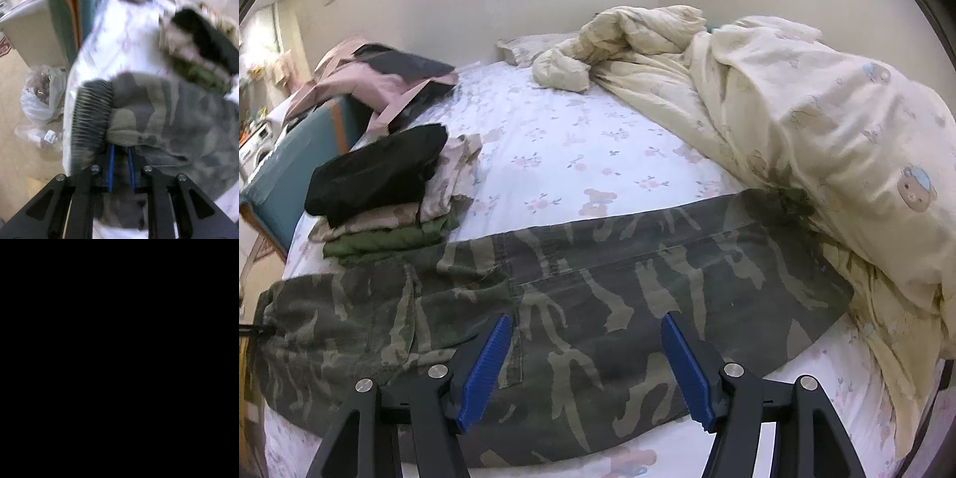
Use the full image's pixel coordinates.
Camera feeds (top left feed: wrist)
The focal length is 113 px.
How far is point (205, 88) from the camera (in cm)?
21.4
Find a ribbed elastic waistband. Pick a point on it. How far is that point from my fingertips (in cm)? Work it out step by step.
Where the fingertips would meet: pixel (119, 148), depth ≈ 13.1 cm
Ribbed elastic waistband: pixel (91, 117), depth ≈ 11.5 cm
Ahead = object depth - fingertip depth = 11.5 - 13.1 = -1.6 cm
Right of the fingertips ≈ -2.9 cm
Down from the fingertips ≈ -3.5 cm
Total distance = √(ahead² + right² + down²) = √((-1.6)² + (-2.9)² + (-3.5)²) = 4.8 cm
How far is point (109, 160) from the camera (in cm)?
8.8
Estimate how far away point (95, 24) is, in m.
0.174
